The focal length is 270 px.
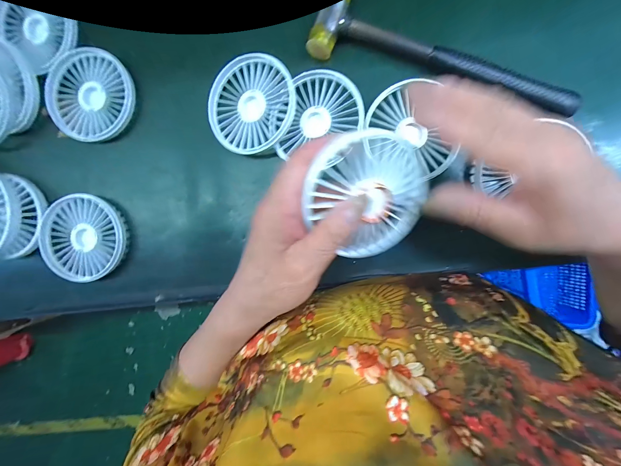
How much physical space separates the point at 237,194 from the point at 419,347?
21.4cm

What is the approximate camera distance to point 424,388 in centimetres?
15.0

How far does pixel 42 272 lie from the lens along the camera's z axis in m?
0.278

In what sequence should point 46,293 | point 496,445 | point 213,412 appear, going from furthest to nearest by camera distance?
1. point 46,293
2. point 213,412
3. point 496,445

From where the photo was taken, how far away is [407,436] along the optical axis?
0.131 metres

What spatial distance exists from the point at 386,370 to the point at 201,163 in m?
0.250

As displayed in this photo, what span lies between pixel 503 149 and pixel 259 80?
21.4 cm

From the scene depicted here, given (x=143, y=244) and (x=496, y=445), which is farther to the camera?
(x=143, y=244)

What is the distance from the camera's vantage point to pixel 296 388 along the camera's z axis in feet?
0.542

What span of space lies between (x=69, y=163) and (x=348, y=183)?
322 mm

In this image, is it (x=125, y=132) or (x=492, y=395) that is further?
(x=125, y=132)

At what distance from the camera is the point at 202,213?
0.278 meters

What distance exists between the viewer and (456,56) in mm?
235

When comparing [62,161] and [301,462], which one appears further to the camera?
[62,161]

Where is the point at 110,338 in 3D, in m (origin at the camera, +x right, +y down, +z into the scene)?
(-0.917, 0.485, 1.228)

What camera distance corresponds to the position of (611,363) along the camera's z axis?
0.529 feet

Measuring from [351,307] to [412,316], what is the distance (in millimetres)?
44

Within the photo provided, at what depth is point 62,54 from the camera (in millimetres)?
272

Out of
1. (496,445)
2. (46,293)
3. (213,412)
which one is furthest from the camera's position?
(46,293)

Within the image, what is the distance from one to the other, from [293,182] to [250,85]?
154mm

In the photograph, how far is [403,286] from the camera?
220 millimetres

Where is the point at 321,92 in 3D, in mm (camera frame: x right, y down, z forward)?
(11, -133, 253)

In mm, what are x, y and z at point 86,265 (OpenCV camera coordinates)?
(-238, 35, 285)
